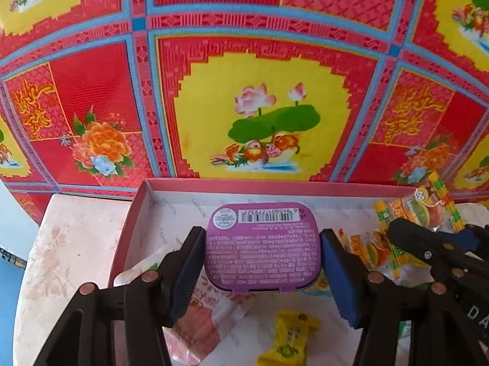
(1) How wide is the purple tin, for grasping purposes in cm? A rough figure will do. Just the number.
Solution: 6
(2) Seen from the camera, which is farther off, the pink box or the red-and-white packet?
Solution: pink box
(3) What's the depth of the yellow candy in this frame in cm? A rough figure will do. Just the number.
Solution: 11
